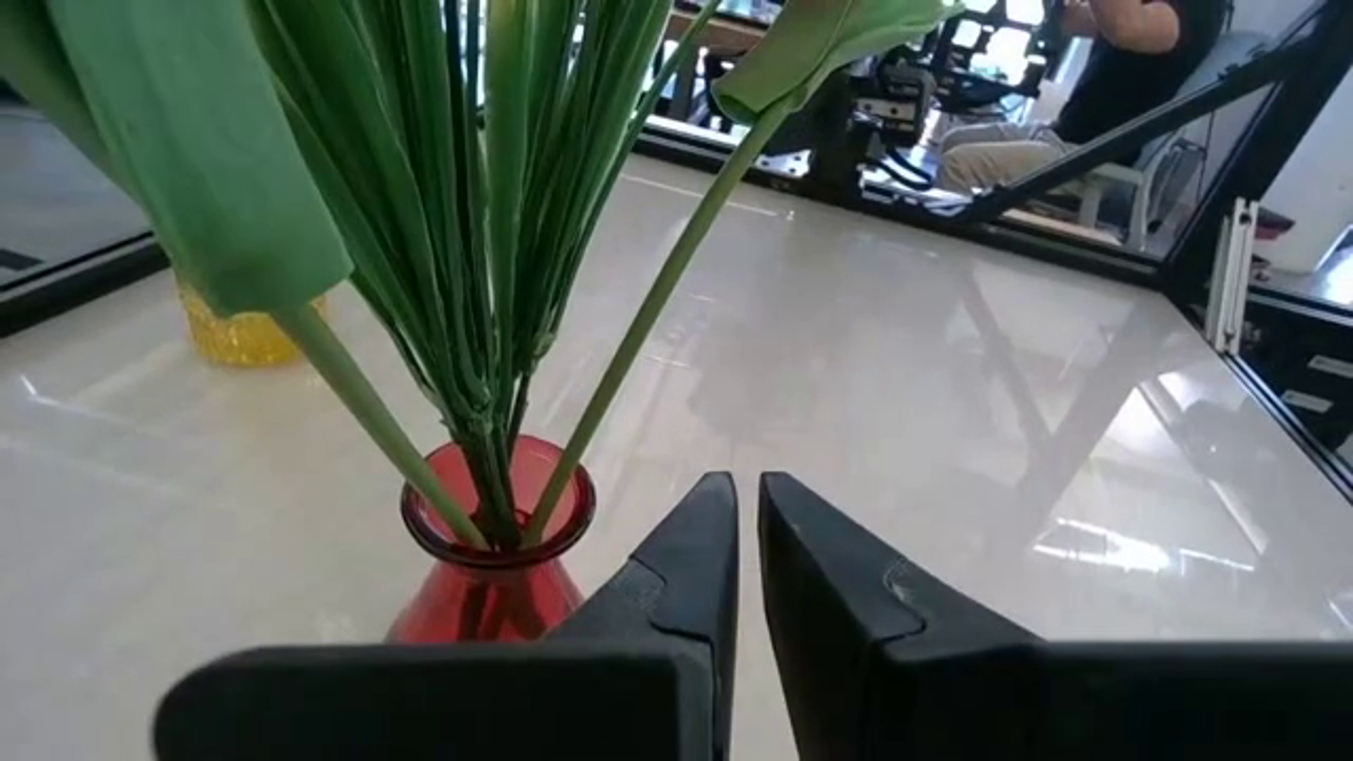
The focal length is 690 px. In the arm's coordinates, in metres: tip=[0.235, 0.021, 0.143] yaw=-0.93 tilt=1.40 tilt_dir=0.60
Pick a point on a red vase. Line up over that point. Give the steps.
Red vase: pixel (497, 561)
Where the gripper would land: below the image
Error right in the image ≈ -0.042 m
Error up in the image ≈ 0.025 m
Image right, in the arm's axes = (cos(yaw), sin(yaw)) = (cos(-0.93), sin(-0.93)) = (0.598, -0.802)
Image up, in the arm's axes = (-sin(yaw), cos(yaw)) = (0.802, 0.598)
Move = error right * image right + error up * image up = -0.042 * (0.598, -0.802) + 0.025 * (0.802, 0.598) = (-0.005, 0.049) m
New position = tip + move = (0.235, 0.021) + (-0.005, 0.049) = (0.230, 0.070) m
Distance to move = sqrt((-0.005)^2 + 0.049^2) = 0.049 m
Lined up already (within 0.02 m)? 0.049 >= 0.02, so no
